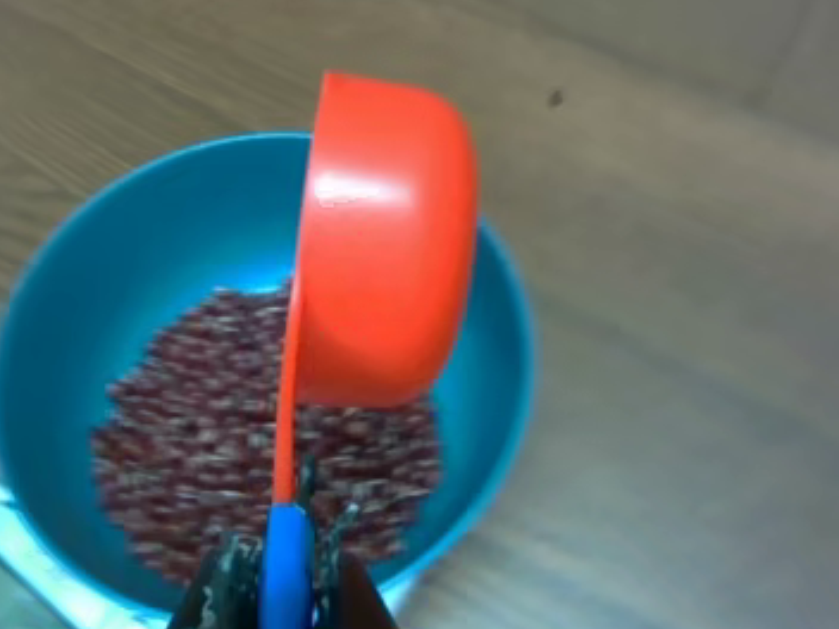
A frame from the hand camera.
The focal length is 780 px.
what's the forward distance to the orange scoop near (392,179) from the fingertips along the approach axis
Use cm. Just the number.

4.9

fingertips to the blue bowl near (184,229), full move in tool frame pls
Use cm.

left 4.9; down 2.6; forward 21.5

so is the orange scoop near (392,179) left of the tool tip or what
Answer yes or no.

No

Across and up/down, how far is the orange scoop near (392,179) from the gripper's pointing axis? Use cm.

right 1.3; up 3.9

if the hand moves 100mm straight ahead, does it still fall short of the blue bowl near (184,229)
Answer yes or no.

Yes

